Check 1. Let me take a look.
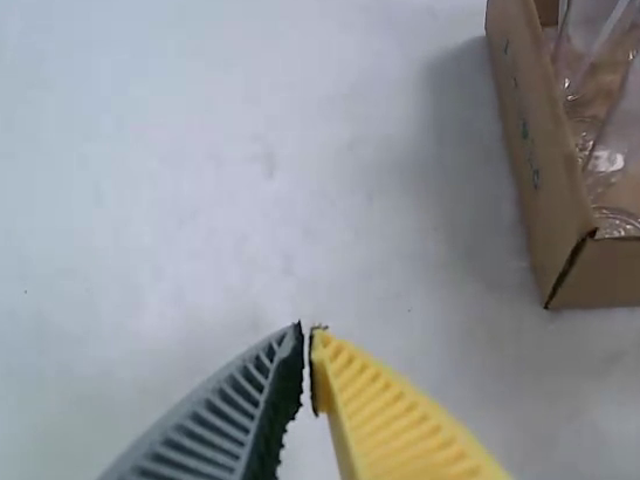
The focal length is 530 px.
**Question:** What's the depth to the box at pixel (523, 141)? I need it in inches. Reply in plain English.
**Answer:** Estimated at 8.5 in.

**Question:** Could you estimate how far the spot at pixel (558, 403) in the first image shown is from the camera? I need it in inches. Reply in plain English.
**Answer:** Its depth is about 6.8 in.

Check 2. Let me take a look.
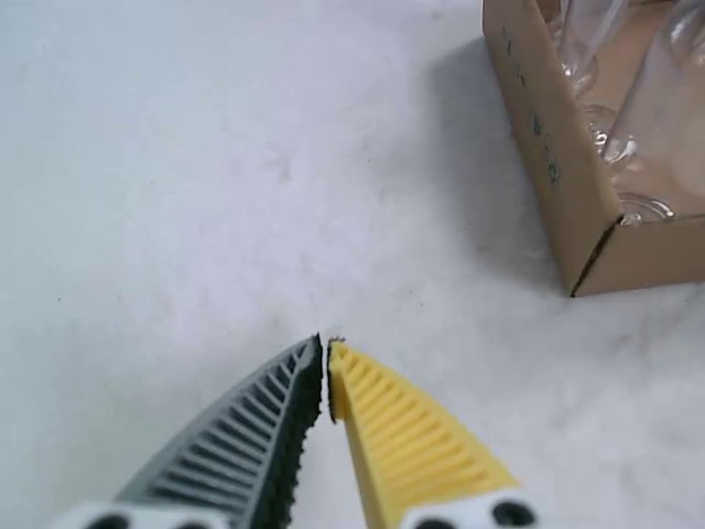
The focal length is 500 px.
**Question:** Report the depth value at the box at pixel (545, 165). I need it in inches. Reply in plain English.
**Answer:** It's 7.9 in away.

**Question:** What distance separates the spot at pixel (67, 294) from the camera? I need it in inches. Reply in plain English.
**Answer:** I'd estimate 9.4 in.

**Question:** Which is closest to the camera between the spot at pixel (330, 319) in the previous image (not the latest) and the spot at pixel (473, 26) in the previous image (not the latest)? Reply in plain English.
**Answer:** the spot at pixel (330, 319) in the previous image (not the latest)

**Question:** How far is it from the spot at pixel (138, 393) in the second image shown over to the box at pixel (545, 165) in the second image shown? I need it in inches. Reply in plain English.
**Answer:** Just about 7.5 in.

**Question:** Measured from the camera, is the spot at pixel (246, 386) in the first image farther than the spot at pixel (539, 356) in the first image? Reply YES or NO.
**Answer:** NO

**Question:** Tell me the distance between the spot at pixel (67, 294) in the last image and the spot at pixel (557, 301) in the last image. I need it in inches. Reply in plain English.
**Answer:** Close to 8.6 in.

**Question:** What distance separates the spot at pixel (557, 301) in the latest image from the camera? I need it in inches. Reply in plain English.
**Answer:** 7.5 in, roughly.

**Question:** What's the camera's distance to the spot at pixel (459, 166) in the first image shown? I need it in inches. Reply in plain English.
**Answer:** I'd say 9.3 in.

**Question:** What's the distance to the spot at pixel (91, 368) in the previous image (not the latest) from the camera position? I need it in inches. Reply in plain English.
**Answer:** I'd say 8.4 in.

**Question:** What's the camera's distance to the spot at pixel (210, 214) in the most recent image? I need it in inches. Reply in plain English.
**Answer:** Maybe 9.7 in.

